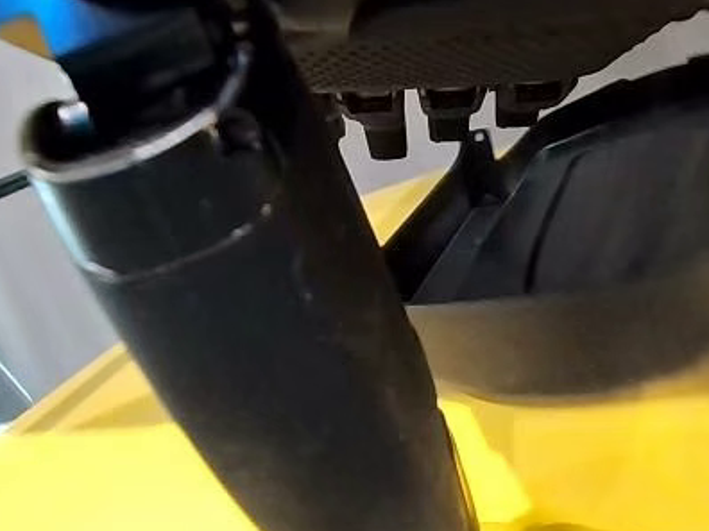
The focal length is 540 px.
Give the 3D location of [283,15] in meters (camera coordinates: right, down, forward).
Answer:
(-0.007, -0.026, 0.058)

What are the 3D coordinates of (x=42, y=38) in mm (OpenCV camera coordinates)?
(-32, -24, 59)

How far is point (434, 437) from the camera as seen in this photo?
76 millimetres

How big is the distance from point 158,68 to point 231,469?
47mm

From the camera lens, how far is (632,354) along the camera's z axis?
15.8 cm

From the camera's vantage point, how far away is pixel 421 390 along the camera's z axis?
75 millimetres

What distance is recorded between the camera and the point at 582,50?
71mm

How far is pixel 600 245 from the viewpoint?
0.186 metres

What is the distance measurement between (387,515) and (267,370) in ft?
0.098

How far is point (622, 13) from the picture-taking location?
6.1 cm

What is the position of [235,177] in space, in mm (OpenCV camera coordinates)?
(-11, -8, 53)

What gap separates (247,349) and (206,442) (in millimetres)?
17

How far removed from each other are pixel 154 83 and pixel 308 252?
2.3cm

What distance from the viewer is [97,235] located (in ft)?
0.174

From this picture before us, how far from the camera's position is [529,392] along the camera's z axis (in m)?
0.178

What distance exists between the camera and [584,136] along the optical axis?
27.3 centimetres

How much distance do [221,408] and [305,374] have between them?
1.0 centimetres
